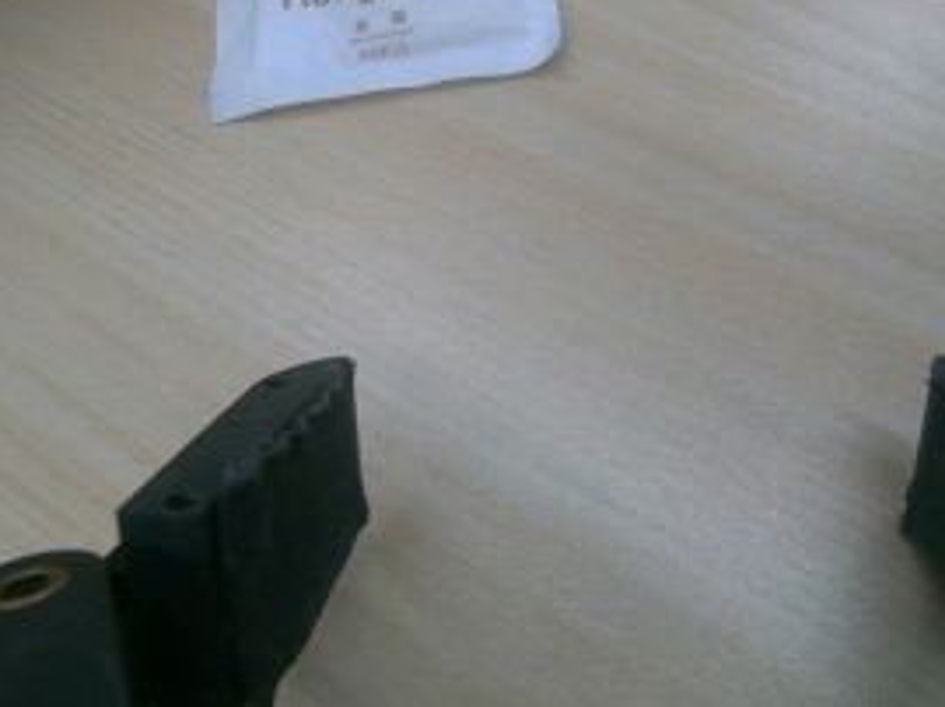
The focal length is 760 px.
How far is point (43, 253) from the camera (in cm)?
13.3
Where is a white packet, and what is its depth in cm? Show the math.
Position in the image: (362, 8)
Edges: (218, 24), (558, 24)
Span in the image = 558 - 218 = 340 px
Actual span ≈ 7.0 cm
Distance from the camera = focal length · actual span / span in the image = 760 · 7.0 / 340 = 15.6 cm
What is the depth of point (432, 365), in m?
0.119
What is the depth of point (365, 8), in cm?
14.7
